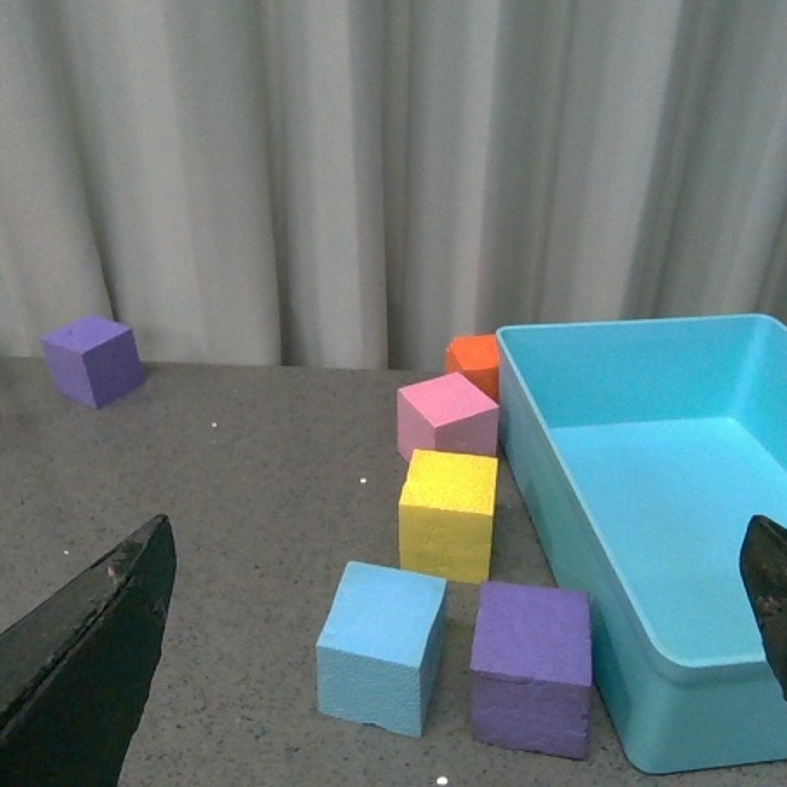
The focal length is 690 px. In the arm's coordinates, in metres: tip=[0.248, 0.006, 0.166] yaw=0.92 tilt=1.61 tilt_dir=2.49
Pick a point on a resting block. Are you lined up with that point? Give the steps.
Resting block: pixel (380, 643)
Where the gripper would land if lowered straight down: below the picture
Gap right in the picture ≈ -0.018 m
Gap up in the picture ≈ 0.170 m
Picture right, in the arm's axes = (cos(yaw), sin(yaw)) = (cos(0.92), sin(0.92)) = (0.606, 0.796)
Picture up, in the arm's axes = (-sin(yaw), cos(yaw)) = (-0.796, 0.606)
Move = gap right × picture right + gap up × picture up = -0.018 × (0.606, 0.796) + 0.170 × (-0.796, 0.606) = (-0.146, 0.089) m
Target = tip + move = (0.248, 0.006) + (-0.146, 0.089) = (0.102, 0.095) m
Distance to move = √((-0.146)² + 0.089²) = 0.171 m
Lined up (within 0.02 m)? 0.171 ≥ 0.02, so no
